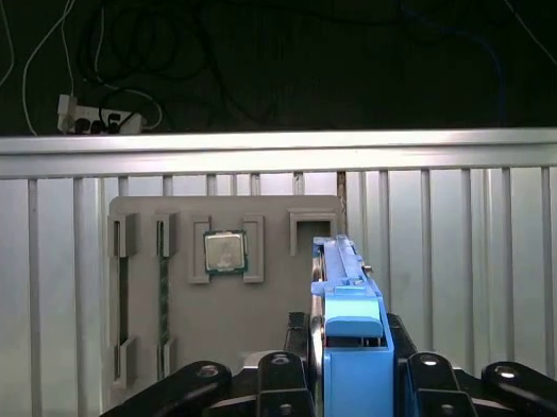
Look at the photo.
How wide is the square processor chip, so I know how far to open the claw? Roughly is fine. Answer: Roughly 36 mm
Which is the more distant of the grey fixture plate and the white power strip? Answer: The white power strip
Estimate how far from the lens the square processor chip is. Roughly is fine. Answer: Roughly 365 mm
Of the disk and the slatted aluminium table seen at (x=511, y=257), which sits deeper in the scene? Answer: The slatted aluminium table
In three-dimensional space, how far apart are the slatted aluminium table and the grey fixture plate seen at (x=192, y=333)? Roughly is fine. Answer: Roughly 307 mm
